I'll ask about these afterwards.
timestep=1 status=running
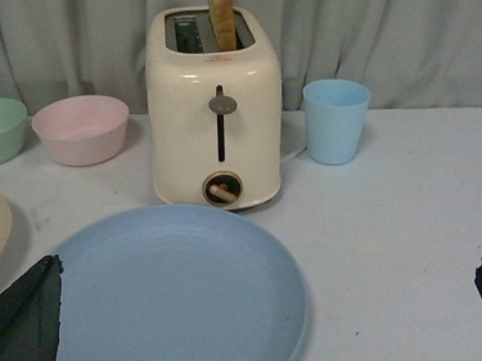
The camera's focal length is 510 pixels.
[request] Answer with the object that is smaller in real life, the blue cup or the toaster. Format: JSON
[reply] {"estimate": "blue cup"}
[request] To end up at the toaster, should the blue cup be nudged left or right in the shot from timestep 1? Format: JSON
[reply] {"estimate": "left"}
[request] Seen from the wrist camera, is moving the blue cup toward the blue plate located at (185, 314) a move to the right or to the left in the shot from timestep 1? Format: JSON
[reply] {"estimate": "left"}
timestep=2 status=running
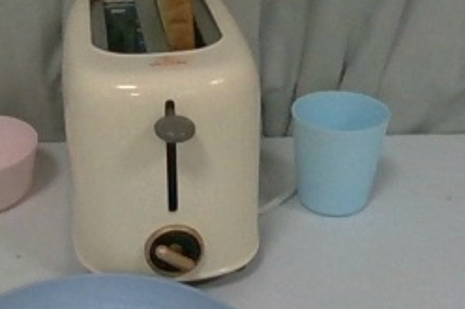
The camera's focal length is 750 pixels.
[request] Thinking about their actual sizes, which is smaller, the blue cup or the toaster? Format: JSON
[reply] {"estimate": "blue cup"}
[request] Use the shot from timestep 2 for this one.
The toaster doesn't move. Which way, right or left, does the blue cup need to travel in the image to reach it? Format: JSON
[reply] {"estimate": "left"}
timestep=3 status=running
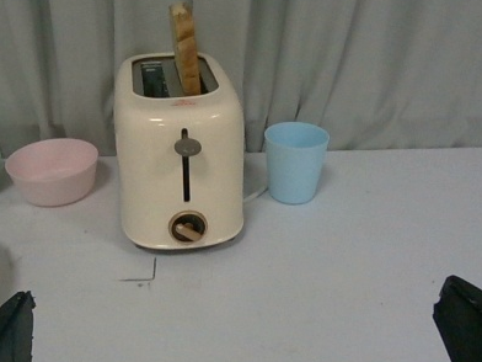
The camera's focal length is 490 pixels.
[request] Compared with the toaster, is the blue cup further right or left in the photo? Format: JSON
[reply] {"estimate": "right"}
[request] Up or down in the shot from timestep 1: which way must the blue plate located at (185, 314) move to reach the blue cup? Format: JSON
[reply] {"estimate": "up"}
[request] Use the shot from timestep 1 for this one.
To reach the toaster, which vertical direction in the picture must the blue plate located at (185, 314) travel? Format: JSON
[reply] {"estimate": "up"}
